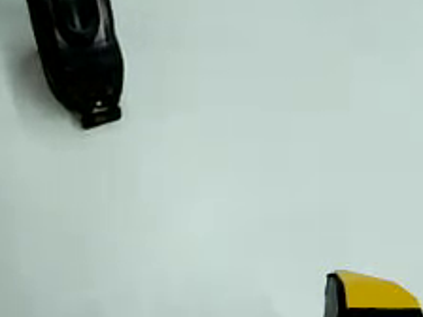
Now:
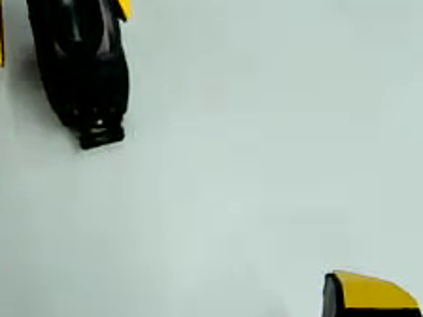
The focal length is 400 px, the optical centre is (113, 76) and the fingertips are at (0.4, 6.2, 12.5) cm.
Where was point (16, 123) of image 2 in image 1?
[18, 111]
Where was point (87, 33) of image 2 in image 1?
[86, 23]
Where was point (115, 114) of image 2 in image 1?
[112, 95]
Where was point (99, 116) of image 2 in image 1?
[97, 98]
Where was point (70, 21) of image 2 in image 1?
[72, 14]
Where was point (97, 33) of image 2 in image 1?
[94, 23]
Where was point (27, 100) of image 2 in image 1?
[27, 90]
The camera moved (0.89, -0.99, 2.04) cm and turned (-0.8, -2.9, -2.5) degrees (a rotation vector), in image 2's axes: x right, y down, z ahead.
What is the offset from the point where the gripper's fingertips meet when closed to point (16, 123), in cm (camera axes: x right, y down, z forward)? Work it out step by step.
In image 1: (18, 111)
Lens distortion: small
With the camera's turn undone = (18, 111) rotated by (0.8, 2.9, 2.5) degrees = (38, 101)
Shift in x = 38 - 16 = 22 px
Pixels from centre = 38 - 113 = -75 px
Depth = (focal length * move right - pixels from centre * move ahead) / shift = (400 * 0.89 - (-75) * 2.04) / 22 = (356 - (-153)) / 22 = 509 / 22 = 23.1 cm
Right of the camera = (x - centre x) * depth / focal length = (16 - 113) * 23.1 / 400 = -5.6 cm
Down from the camera = (y - centre y) * depth / focal length = (123 - 76) * 23.1 / 400 = 2.7 cm
Offset = (right, down, depth) - fingertips = (-5.6, 2.7, 23.1) - (0.4, 6.2, 12.5) = (-6.0, -3.5, 10.6) cm
Is that point where the fingertips would close? no
